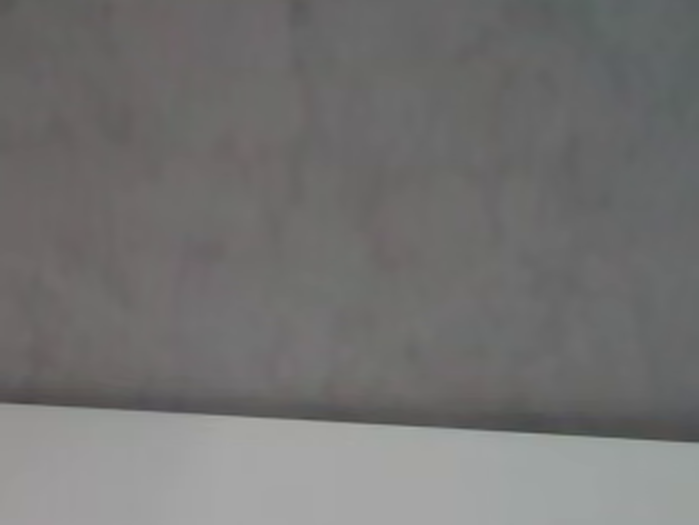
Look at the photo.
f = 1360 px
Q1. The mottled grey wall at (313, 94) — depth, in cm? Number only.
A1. 49.0

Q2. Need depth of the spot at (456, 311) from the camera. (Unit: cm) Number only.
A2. 51.8

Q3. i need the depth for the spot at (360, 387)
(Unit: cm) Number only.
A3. 53.0

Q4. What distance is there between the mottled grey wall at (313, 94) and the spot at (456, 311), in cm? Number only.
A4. 9.9

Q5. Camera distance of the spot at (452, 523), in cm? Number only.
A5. 46.0

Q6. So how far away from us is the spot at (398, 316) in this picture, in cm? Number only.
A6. 51.9

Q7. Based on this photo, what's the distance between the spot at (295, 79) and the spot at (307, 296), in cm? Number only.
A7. 8.3

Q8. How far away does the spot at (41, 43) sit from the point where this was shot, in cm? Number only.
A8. 48.4

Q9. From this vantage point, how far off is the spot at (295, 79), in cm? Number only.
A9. 48.8

